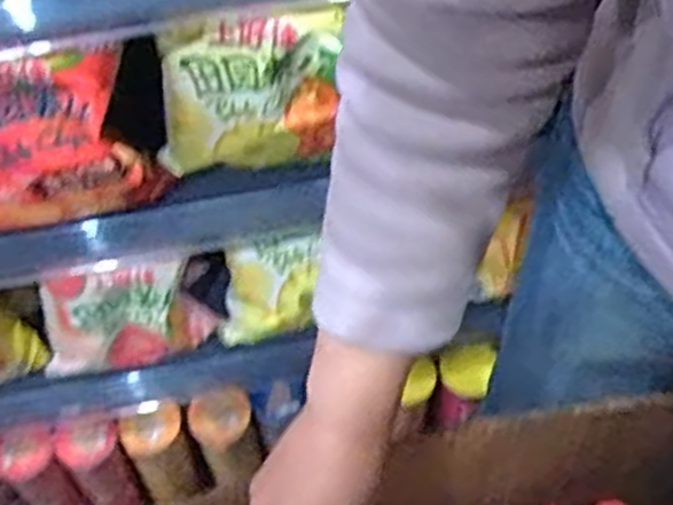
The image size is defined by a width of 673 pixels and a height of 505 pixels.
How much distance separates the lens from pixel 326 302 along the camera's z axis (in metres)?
0.47

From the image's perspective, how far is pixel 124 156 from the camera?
0.61 meters

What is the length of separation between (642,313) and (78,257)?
433 millimetres

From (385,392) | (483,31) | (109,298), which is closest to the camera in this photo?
(483,31)

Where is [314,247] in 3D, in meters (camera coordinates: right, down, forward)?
(-0.021, -0.004, 0.820)

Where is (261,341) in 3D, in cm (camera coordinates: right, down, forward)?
(-7.8, 9.3, 88.6)

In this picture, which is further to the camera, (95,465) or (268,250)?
(95,465)

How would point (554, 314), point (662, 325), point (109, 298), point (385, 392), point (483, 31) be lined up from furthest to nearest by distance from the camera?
point (109, 298) → point (554, 314) → point (662, 325) → point (385, 392) → point (483, 31)

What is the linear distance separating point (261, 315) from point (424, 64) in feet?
1.58

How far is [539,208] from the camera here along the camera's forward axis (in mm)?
589

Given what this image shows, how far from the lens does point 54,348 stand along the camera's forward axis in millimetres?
811

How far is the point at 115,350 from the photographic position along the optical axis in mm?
835

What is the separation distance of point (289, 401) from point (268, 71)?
466mm

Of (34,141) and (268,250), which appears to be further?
(268,250)

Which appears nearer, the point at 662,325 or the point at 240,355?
the point at 662,325

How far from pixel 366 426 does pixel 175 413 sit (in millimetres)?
492

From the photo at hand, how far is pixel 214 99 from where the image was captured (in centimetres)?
59.9

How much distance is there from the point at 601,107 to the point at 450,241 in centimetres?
12.2

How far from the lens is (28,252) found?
0.68 meters

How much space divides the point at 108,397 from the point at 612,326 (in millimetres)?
536

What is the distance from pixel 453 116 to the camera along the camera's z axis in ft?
1.30

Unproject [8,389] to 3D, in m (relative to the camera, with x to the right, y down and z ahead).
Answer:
(-0.335, 0.141, 0.847)

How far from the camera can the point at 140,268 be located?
0.73 meters
